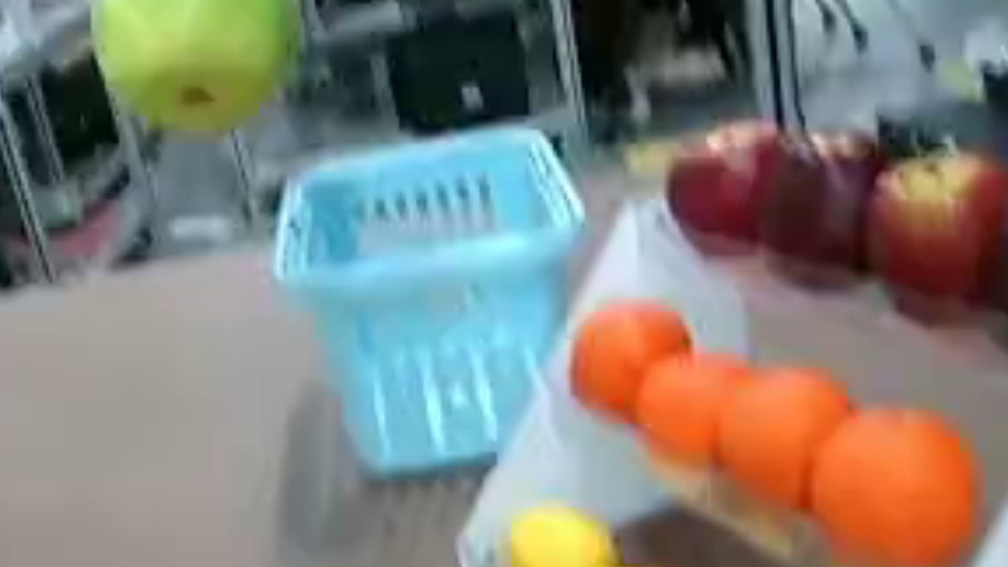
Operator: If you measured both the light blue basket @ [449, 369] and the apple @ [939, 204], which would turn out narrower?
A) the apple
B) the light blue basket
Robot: A
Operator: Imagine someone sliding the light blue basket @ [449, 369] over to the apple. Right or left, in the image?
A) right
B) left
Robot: A
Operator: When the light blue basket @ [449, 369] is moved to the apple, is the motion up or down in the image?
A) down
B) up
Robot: B
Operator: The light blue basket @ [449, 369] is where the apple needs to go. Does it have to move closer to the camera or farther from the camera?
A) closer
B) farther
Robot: B
